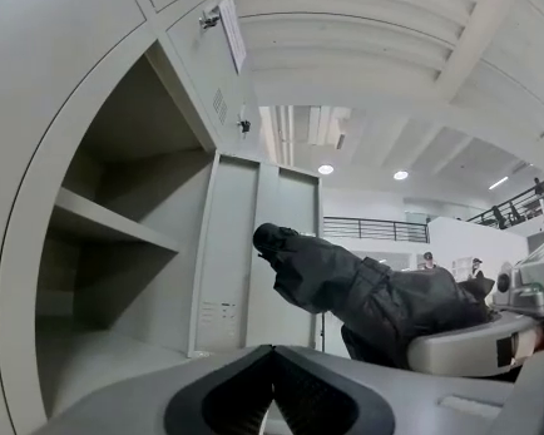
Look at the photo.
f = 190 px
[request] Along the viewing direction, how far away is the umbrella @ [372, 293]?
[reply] Approximately 12.5 cm.
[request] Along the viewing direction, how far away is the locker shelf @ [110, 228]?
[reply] Approximately 20.6 cm.
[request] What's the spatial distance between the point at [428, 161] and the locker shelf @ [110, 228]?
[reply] Approximately 574.0 cm.
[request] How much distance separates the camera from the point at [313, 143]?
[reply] Approximately 494.0 cm.
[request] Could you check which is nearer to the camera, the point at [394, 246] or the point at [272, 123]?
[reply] The point at [272, 123].
